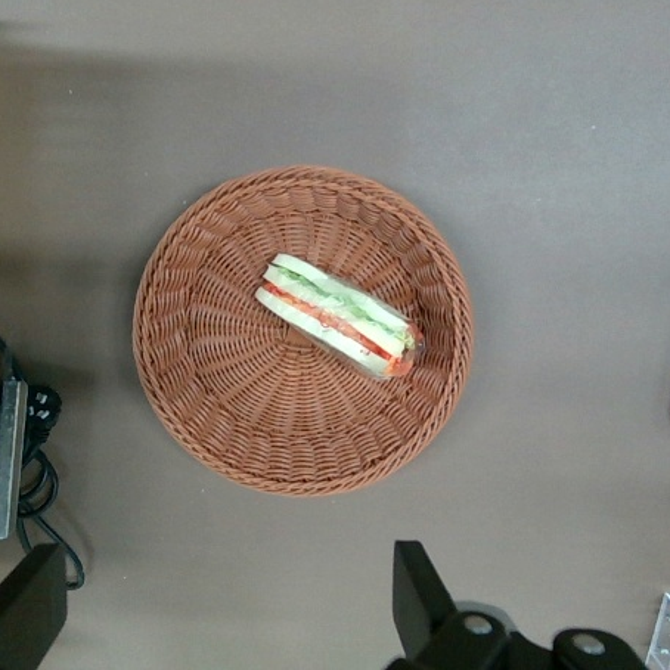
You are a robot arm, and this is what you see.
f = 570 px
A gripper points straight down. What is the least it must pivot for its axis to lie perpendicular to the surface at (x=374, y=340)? 32 deg
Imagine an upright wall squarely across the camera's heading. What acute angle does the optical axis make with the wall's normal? 76 deg
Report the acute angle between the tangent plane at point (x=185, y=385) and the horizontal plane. 56 deg
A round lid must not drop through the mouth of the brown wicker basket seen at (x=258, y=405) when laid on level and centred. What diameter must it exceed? 27.2 centimetres
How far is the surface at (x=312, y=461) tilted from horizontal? 55 deg
